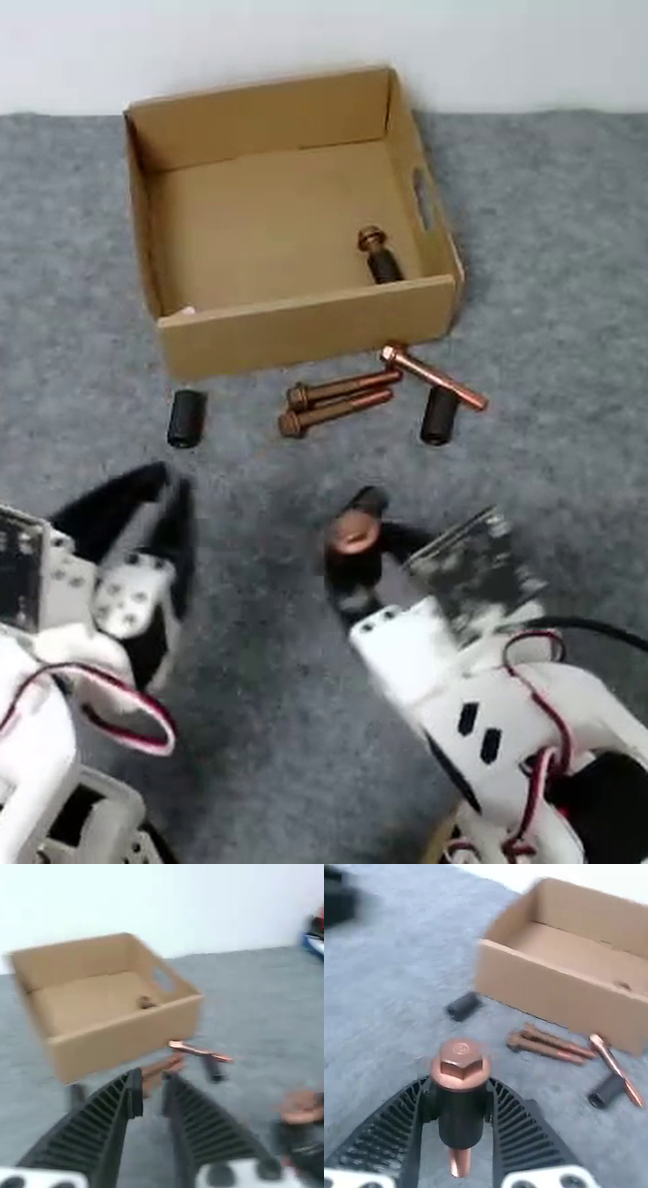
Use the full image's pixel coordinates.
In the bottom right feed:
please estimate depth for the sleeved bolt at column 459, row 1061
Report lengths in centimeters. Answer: 11 centimeters.
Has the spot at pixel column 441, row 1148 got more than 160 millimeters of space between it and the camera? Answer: Yep.
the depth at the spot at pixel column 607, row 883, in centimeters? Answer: 44 centimeters.
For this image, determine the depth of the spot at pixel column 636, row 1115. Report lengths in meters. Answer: 0.26 meters.
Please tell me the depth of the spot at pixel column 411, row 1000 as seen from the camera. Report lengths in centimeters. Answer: 32 centimeters.
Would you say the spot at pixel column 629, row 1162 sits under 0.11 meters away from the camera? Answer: Nope.
